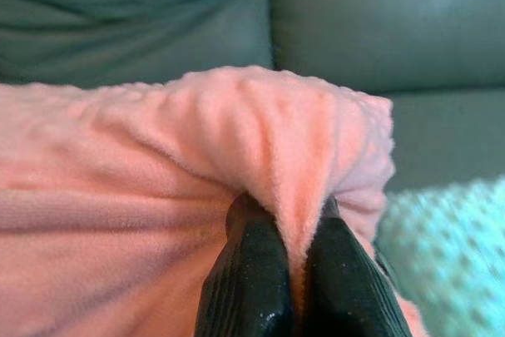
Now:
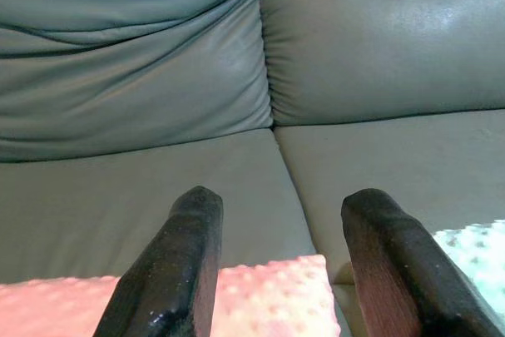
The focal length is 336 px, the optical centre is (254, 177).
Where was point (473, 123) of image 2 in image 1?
[458, 103]
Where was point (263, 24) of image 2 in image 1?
[270, 6]
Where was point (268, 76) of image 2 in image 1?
[273, 54]
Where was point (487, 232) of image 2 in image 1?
[446, 193]
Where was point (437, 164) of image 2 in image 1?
[420, 138]
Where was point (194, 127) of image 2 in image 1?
hidden
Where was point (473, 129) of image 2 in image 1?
[457, 108]
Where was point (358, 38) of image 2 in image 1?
[357, 22]
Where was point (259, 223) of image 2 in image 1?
hidden
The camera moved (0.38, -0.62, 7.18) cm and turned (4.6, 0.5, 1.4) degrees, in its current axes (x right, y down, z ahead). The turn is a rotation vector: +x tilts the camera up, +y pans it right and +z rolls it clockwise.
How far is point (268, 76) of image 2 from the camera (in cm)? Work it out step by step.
Same point in image 1: (273, 54)
Lens distortion: small
Corrected for the turn = (273, 54) rotated by (-4.6, -0.5, -1.4) degrees = (267, 83)
Disparity in y = 83 − 76 = 7 px, too small to triangulate
Depth ≈ 55.3 cm
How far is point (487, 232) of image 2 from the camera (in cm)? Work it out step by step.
Same point in image 1: (446, 193)
Lens distortion: small
Corrected for the turn = (446, 193) rotated by (-4.6, -0.5, -1.4) degrees = (444, 215)
Disparity in x = 444 − 487 = -43 px
Pixels from centre = 444 − 254 = 190 px
Depth = (focal length × move right − pixels from centre × move ahead) ÷ disparity = (336 × 0.38 − 190 × 7.18) ÷ (-43) = (127.68 − 1364.2) ÷ (-43) = -1236.52 ÷ (-43) = 28.8 cm
